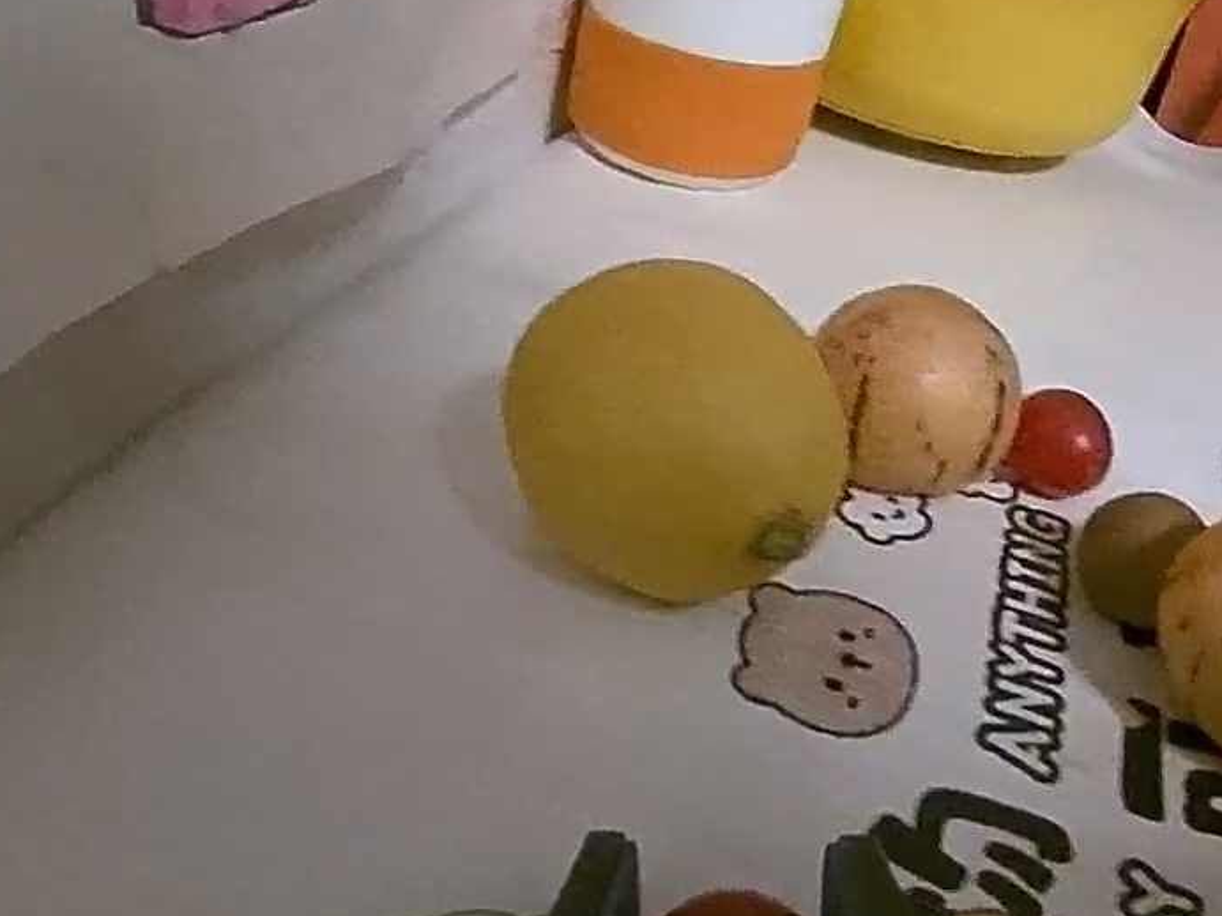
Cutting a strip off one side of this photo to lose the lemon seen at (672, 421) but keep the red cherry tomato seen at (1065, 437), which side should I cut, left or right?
left
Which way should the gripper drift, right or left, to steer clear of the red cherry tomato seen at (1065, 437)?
left
